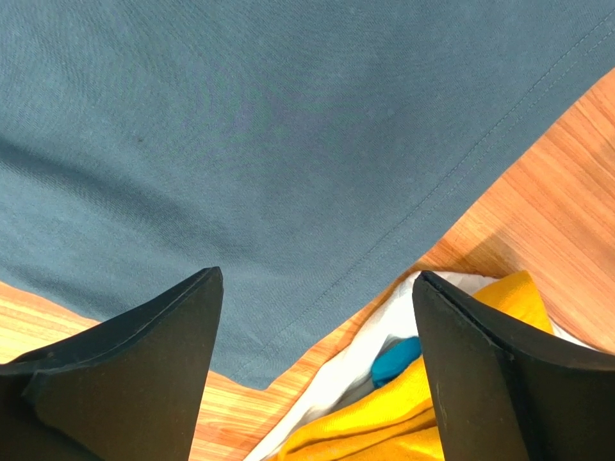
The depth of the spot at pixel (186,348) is 113 millimetres.
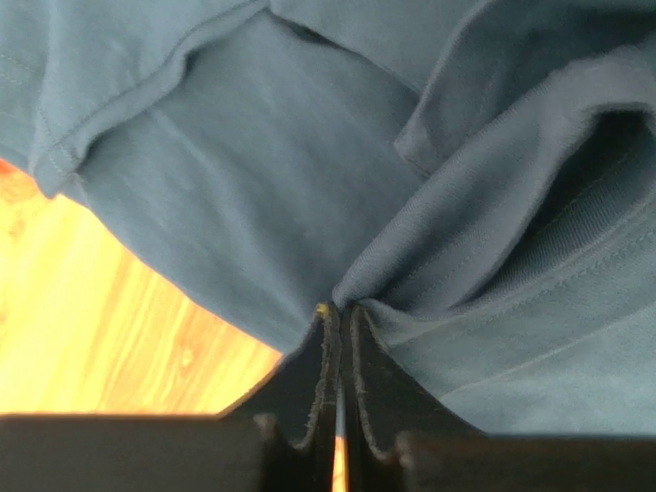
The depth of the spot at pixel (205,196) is 183 millimetres.
